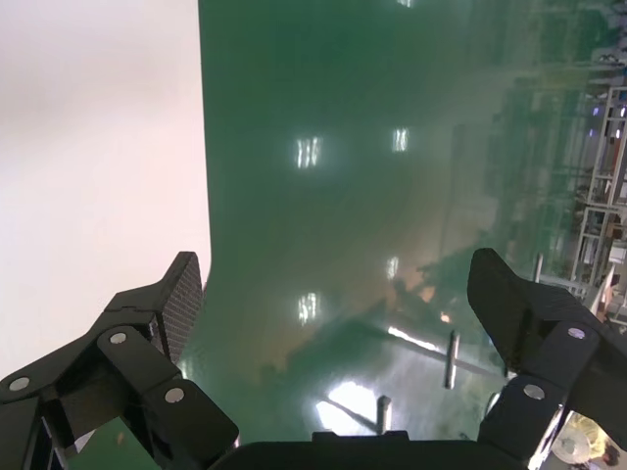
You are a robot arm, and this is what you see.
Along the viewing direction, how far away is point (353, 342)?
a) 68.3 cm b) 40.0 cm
a
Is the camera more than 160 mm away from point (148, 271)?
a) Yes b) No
a
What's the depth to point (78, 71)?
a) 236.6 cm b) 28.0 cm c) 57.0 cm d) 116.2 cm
b
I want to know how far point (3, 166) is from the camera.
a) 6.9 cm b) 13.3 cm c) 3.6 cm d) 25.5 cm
d
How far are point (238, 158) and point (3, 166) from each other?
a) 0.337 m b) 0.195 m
b
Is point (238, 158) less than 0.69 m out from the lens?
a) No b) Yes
b
